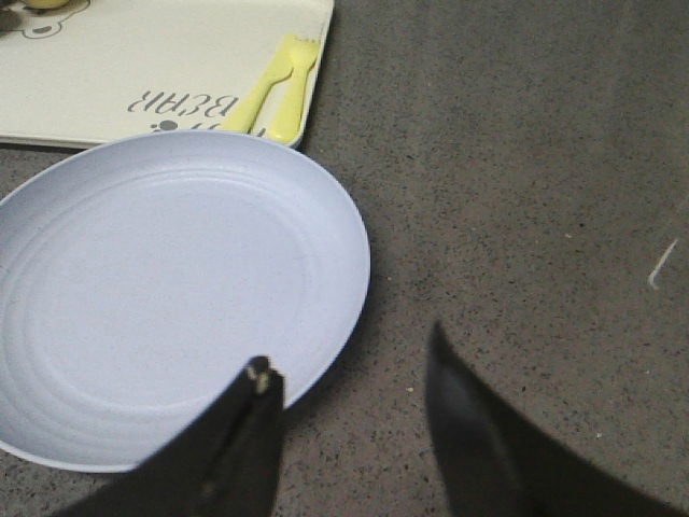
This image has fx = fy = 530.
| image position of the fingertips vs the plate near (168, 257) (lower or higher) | lower |
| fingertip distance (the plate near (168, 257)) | 23.7 centimeters |
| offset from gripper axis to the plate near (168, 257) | left: 11.0 centimeters and down: 5.0 centimeters |
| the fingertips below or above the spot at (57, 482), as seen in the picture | above |
